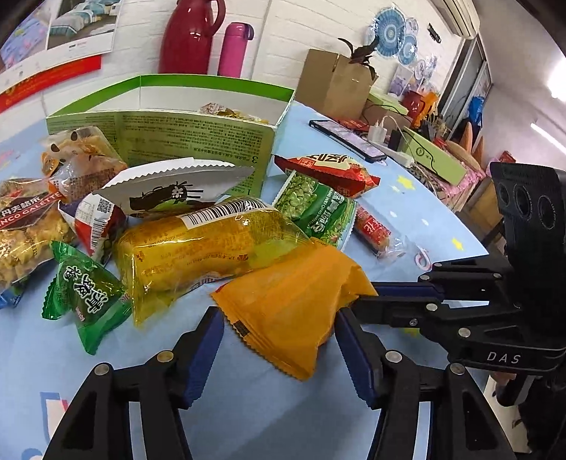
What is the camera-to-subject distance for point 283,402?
0.092 m

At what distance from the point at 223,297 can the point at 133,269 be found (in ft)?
0.171

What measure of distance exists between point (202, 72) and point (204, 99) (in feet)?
0.768

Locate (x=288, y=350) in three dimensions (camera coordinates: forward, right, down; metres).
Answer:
(0.104, 0.003, 0.060)

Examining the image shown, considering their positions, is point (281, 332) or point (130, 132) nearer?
point (281, 332)

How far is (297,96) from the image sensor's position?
785 mm

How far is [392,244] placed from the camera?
0.592 ft

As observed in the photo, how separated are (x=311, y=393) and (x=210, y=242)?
95mm

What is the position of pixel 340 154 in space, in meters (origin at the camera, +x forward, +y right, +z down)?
(0.328, 0.086, -0.115)

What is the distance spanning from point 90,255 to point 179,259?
0.067 m

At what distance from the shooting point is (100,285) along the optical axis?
0.274 ft

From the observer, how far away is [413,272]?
183 millimetres

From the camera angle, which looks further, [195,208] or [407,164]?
[407,164]

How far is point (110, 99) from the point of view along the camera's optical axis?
9.18 inches

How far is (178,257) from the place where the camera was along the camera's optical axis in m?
0.102

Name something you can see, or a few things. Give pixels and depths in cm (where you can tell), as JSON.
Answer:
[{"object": "flat orange foil snack packet", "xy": [297, 307], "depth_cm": 11.1}, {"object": "long clear-yellow plastic snack bag", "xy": [203, 251]}]

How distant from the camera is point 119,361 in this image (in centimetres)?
8.3

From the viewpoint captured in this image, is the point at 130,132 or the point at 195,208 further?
the point at 130,132
